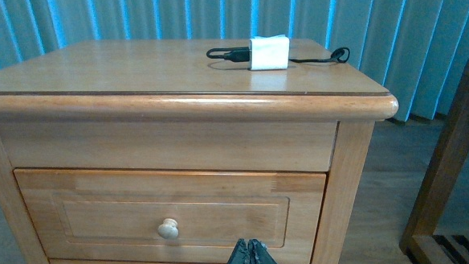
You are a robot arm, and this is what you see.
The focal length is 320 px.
Along where the gripper points, the separation between its tips and the round knob seen at (167, 228) is 9 inches.
In this image, the round knob seen at (167, 228) sits on the gripper's left.
